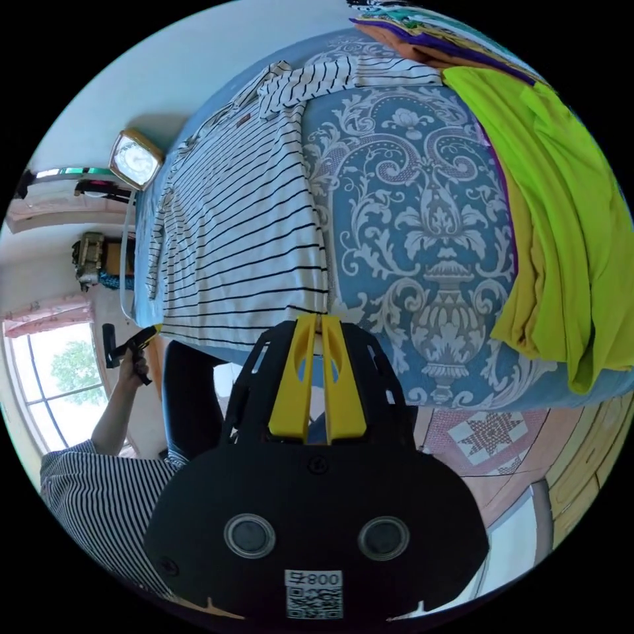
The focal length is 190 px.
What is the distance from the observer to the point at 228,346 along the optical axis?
377 millimetres

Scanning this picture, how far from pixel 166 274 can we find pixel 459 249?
0.895 meters

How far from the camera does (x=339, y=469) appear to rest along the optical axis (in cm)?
4.5

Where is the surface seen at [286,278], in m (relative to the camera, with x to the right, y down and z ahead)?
(-0.053, -0.070, 0.280)

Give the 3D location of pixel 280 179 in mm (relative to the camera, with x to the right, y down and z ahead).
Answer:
(-72, -258, 272)

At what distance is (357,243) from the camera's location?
23.2cm

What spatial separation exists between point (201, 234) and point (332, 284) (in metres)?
0.422

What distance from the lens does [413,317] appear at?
208 millimetres

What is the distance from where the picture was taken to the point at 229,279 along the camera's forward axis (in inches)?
14.04

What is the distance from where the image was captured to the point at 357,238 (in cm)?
23.1

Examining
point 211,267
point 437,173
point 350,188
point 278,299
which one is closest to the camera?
point 437,173

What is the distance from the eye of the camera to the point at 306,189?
0.817ft

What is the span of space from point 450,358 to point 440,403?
0.063m

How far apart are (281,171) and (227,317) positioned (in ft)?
1.017

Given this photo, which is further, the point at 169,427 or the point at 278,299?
the point at 169,427

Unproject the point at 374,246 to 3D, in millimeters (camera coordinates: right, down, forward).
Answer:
(69, -99, 222)

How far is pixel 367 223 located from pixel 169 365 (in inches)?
30.93

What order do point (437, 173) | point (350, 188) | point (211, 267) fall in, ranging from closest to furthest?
point (437, 173)
point (350, 188)
point (211, 267)

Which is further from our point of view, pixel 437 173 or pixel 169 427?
pixel 169 427

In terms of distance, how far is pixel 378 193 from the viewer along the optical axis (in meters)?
0.208

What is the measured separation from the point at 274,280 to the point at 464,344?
0.286 meters

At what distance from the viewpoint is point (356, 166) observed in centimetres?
21.4

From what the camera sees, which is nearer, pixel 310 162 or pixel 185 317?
pixel 310 162
